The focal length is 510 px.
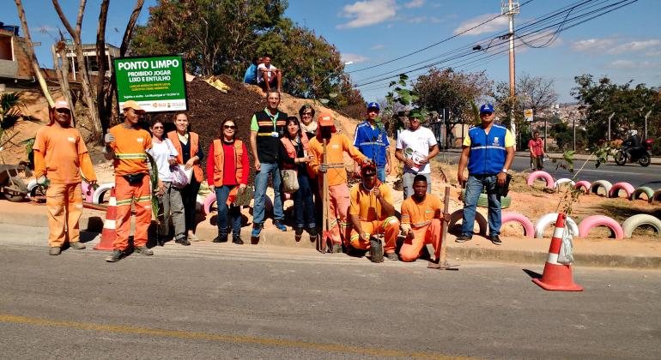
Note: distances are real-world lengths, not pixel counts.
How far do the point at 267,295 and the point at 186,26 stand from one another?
3191cm

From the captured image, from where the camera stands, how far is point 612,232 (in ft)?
25.2

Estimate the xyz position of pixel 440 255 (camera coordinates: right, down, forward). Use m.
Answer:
(1.35, 0.93, 6.18)

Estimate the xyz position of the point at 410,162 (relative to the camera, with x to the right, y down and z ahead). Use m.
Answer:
(1.19, -0.26, 7.48)

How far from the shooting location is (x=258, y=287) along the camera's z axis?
17.4 feet

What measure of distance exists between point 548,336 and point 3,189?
10.3 m

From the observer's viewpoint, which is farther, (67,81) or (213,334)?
(67,81)

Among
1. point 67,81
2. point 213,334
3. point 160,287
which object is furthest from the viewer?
point 67,81

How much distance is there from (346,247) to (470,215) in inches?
71.3

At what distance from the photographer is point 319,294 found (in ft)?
16.8

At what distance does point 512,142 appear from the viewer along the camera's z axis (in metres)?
7.06

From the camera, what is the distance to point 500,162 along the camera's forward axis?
6887mm

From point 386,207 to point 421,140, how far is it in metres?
1.53

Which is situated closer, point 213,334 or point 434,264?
point 213,334

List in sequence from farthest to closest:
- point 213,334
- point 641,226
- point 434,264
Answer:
point 641,226, point 434,264, point 213,334

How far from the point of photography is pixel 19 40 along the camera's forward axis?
87.8ft

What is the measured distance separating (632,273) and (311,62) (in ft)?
113

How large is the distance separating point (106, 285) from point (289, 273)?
6.41 feet

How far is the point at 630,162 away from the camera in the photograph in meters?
24.1

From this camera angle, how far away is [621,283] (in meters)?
5.66

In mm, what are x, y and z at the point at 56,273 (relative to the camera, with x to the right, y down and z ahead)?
(-3125, 1061, 5762)

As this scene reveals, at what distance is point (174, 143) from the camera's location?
7102 millimetres
